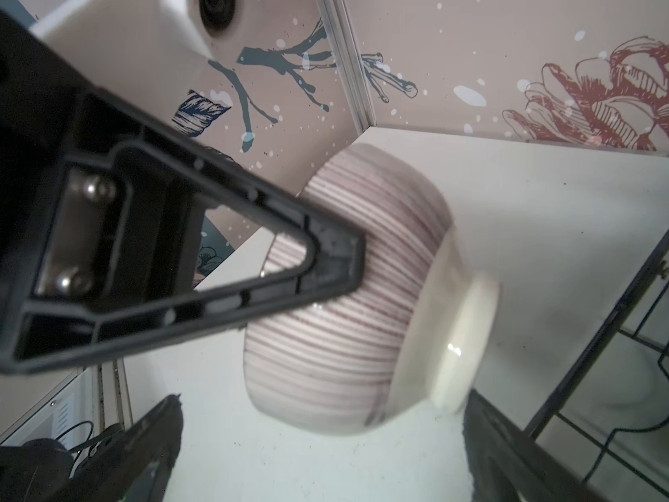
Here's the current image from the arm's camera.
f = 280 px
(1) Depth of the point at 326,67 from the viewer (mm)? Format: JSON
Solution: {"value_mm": 645}
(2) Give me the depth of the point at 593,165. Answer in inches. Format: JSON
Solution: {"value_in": 15.6}
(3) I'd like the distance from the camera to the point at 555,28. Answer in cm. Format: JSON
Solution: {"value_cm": 39.6}
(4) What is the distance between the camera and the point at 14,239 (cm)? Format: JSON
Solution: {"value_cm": 5.9}
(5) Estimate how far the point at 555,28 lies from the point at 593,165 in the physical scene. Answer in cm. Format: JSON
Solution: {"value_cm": 18.4}
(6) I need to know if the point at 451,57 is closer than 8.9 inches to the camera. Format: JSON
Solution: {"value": false}
